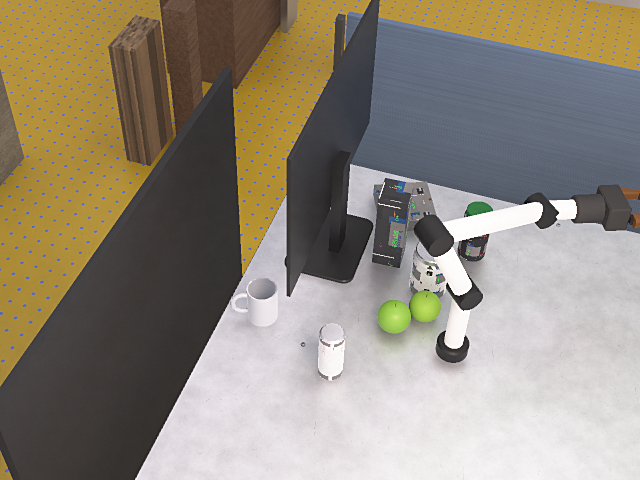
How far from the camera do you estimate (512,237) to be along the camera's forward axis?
223.5cm

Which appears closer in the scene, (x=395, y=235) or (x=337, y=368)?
(x=337, y=368)

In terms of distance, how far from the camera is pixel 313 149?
176.8cm

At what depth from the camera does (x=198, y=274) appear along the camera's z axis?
8.147 ft

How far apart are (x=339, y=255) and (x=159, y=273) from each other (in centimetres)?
43.9

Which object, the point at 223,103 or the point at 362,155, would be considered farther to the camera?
the point at 362,155

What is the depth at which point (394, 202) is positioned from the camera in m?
2.008

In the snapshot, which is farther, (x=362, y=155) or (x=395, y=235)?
(x=362, y=155)

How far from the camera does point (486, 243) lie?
2.141m

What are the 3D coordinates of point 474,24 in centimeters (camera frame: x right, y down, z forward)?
(73.4, -102.4, 431.9)

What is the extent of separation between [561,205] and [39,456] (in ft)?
3.889

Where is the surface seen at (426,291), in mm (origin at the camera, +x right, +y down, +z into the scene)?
(237, 115, 2024)

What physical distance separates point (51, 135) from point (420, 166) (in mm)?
1652

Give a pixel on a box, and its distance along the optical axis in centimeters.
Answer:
[392, 222], 205.3 centimeters

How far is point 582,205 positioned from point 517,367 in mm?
373

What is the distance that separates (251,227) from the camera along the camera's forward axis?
333.9 cm

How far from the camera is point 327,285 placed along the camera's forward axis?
6.921 feet

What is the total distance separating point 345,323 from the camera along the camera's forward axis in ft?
6.670

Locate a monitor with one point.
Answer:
(330, 168)
